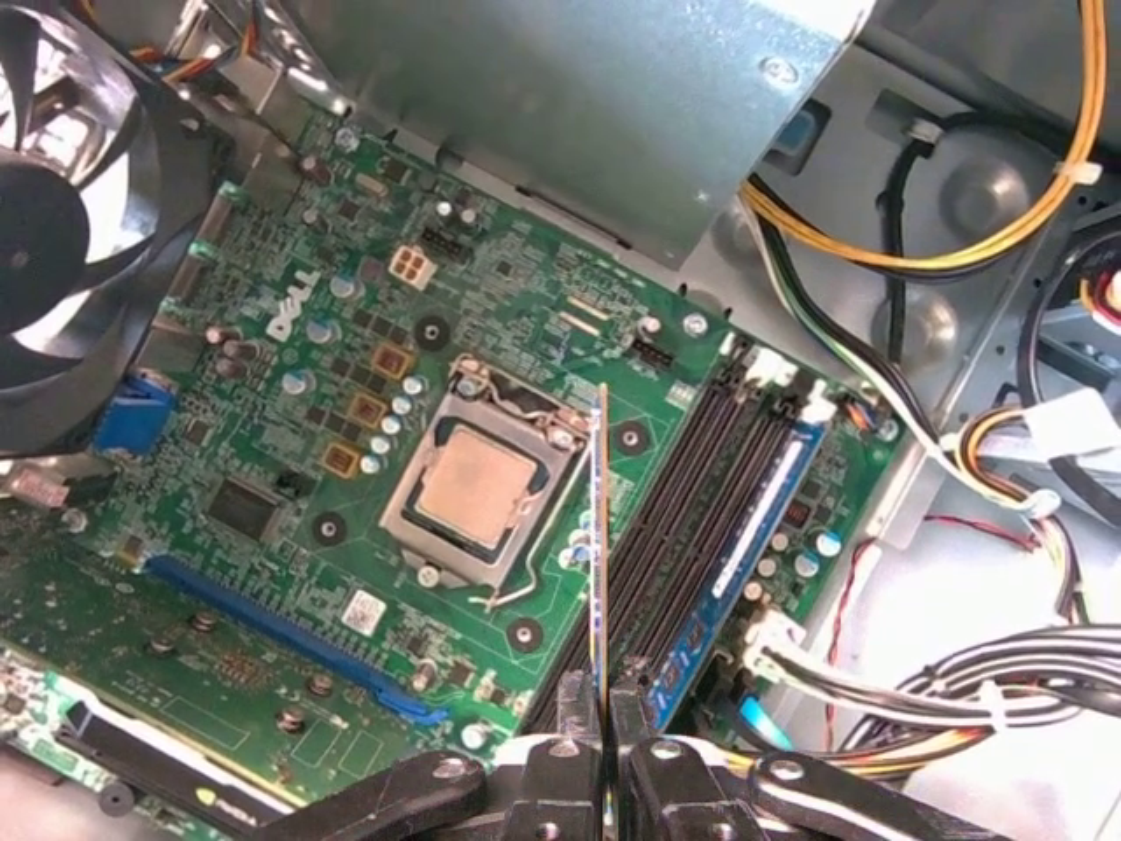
In the horizontal range covered by the black fan and the CPU socket, is the CPU socket at the left or right end?
A: right B: left
A
After releasing the black fan, which way in the camera image should the wrist move to get to the CPU socket, right or left?
A: right B: left
A
If I add a logo on one half, which half keeps it off the part of the motherboard located at (321, 582), left or right?
A: right B: left
A
Suppose I mirror this picture across its vertical axis. Would the motherboard located at (321, 582) then appear on the right or left?
A: left B: right
B
